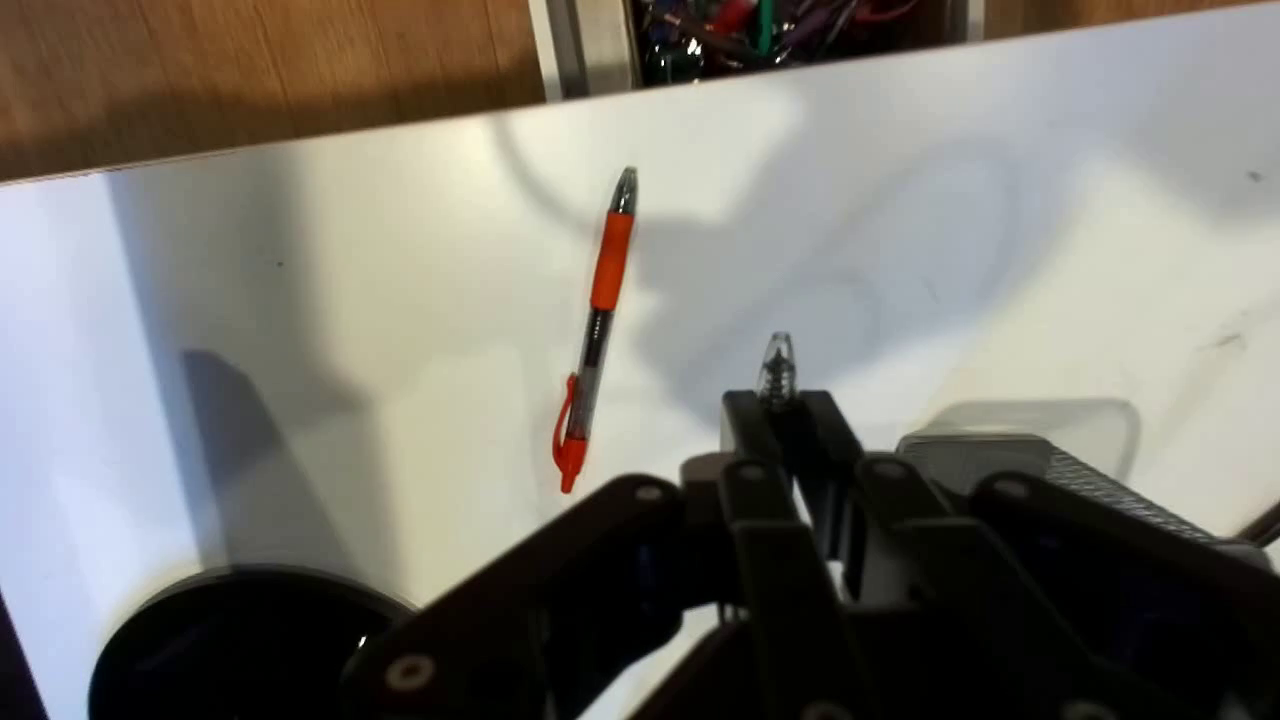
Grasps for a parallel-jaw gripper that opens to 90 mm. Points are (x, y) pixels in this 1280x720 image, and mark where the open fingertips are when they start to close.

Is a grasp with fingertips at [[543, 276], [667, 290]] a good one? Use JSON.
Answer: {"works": true}

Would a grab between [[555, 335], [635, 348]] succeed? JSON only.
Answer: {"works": true}

